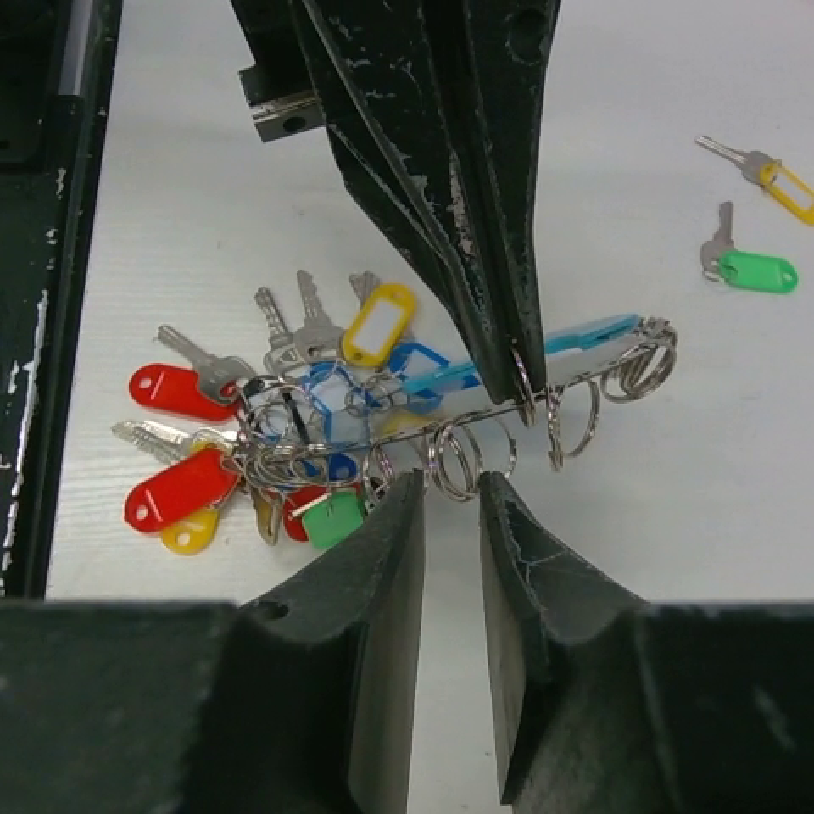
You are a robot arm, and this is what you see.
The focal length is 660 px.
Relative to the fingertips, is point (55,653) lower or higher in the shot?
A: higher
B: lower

B

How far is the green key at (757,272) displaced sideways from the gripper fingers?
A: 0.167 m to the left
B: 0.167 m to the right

B

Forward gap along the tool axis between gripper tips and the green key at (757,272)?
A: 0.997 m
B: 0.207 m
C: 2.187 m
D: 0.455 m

B

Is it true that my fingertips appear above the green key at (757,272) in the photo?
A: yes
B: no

B

